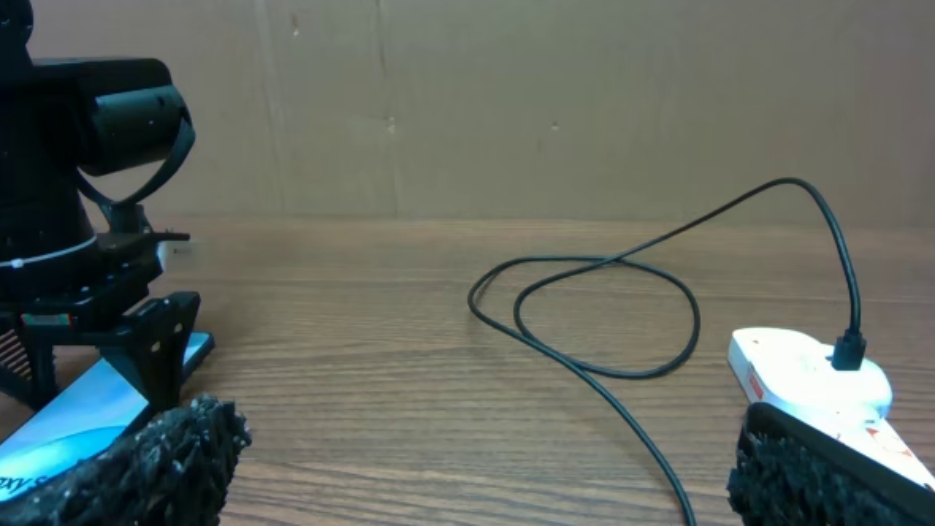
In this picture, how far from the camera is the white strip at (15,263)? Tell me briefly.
It's 281 mm away.
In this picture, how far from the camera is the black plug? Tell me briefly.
It's 292 mm away.
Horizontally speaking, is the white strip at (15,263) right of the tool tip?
No
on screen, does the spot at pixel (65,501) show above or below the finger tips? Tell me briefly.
The spot at pixel (65,501) appears below the finger tips in the image.
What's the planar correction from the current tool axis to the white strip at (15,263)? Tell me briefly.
Move the gripper 264 mm left and 58 mm down.
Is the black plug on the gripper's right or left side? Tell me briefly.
I'd say right.
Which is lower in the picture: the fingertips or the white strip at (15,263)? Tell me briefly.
The fingertips are lower in the picture.
